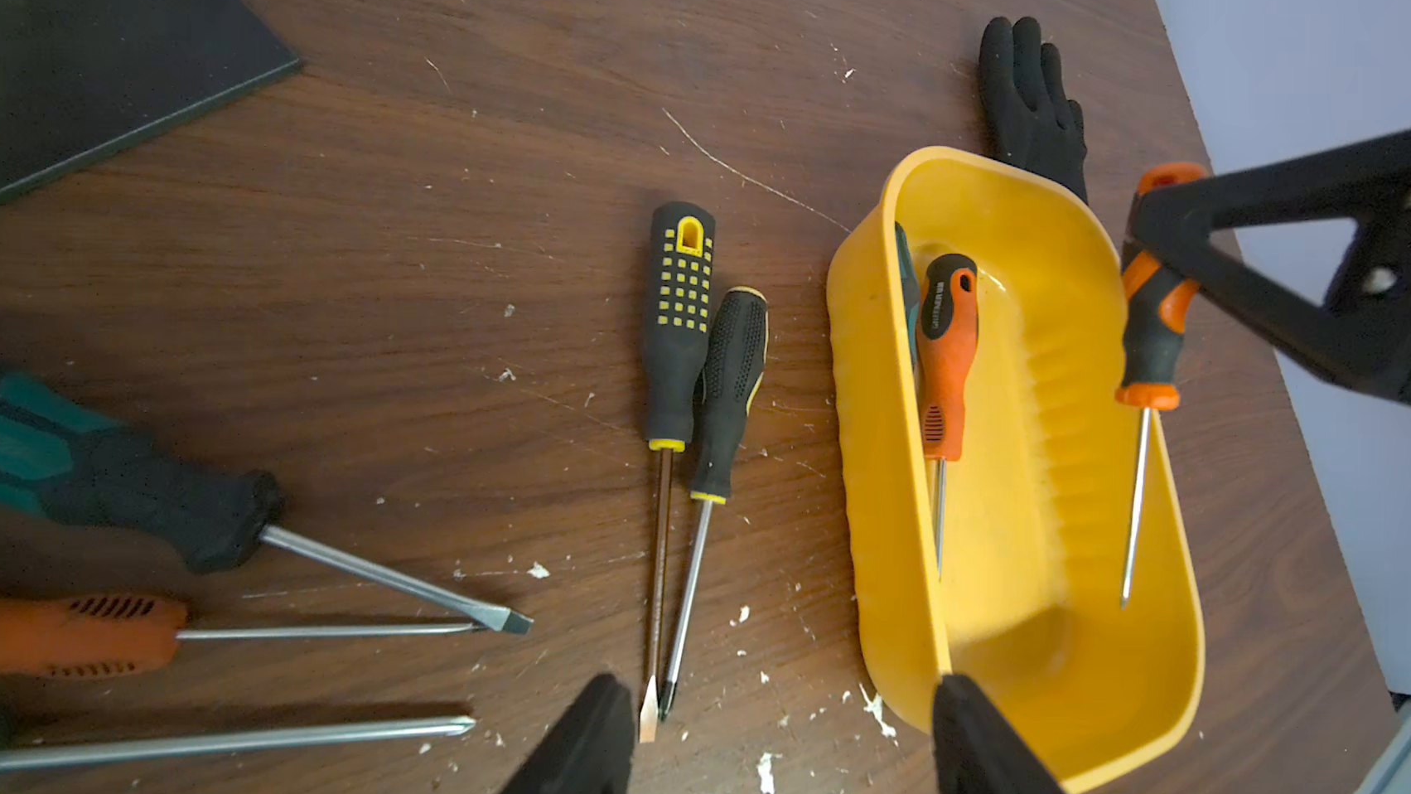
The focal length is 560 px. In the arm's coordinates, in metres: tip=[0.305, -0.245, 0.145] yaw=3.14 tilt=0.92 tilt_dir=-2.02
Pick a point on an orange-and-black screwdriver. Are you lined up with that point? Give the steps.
Orange-and-black screwdriver: pixel (1152, 336)
Going straight down, the gripper lands at: (601, 624)
Gap right in the image ≈ 0.152 m
Gap up in the image ≈ 0.088 m
Image right, in the arm's axes = (cos(yaw), sin(yaw)) = (cos(3.14), sin(3.14)) = (-1.000, 0.002)
Image up, in the arm's axes = (-sin(yaw), cos(yaw)) = (-0.002, -1.000)
Move = gap right * image right + gap up * image up = 0.152 * (-1.000, 0.002) + 0.088 * (-0.002, -1.000) = (-0.152, -0.088) m
New position = tip + move = (0.305, -0.245) + (-0.152, -0.088) = (0.153, -0.333) m
Distance to move = sqrt((-0.152)^2 + (-0.088)^2) = 0.176 m
Lined up (within 0.02 m)? 0.176 >= 0.02, so no
